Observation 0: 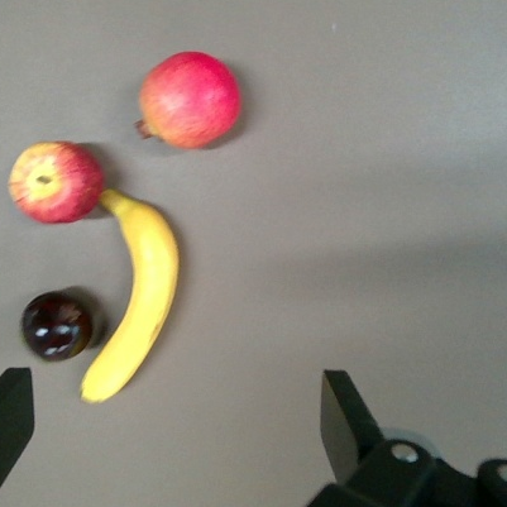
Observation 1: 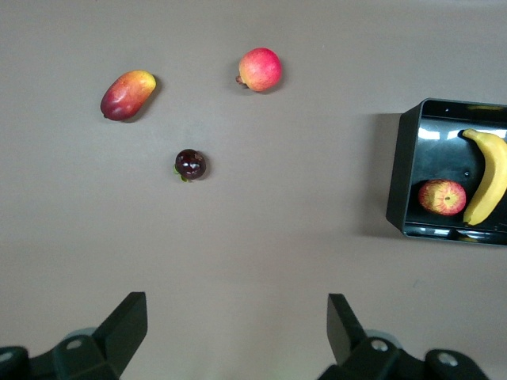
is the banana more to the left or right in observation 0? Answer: left
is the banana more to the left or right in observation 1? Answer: right
